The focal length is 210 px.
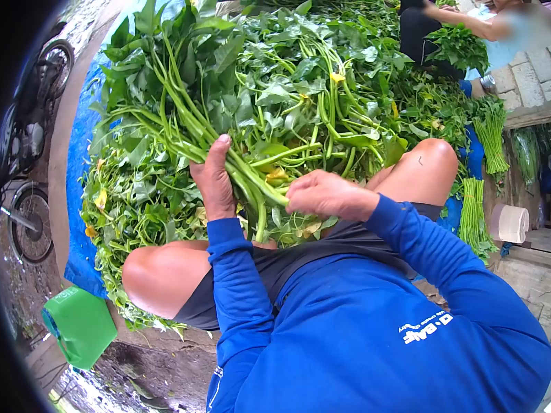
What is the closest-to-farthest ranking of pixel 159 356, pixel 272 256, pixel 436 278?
pixel 436 278
pixel 272 256
pixel 159 356

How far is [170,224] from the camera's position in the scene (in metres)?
0.577

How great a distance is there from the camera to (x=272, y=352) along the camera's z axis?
240 millimetres

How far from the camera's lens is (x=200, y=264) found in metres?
0.378

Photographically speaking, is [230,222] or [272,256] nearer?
[230,222]

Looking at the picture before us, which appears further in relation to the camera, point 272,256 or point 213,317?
point 272,256

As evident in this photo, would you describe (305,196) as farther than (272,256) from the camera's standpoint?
No

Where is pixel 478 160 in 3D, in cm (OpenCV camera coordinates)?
(112.0, -28.5, 75.7)

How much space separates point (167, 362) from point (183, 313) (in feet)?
3.998

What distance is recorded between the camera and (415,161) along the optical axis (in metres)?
0.381

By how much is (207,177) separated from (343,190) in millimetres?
218

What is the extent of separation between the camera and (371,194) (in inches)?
11.85

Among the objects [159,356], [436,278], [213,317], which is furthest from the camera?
[159,356]

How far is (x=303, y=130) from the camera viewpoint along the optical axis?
54.4cm

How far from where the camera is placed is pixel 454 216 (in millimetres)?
763

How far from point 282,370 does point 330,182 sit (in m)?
0.280

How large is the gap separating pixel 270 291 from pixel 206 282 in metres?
0.129

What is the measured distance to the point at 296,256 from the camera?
43.8cm

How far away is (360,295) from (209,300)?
0.864ft

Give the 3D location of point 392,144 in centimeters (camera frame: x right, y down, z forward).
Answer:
(24.7, -13.8, 39.2)

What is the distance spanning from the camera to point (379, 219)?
30.6 cm

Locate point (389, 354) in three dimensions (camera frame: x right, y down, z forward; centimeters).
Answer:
(10.7, 15.1, 15.1)

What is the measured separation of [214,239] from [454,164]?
0.522 m
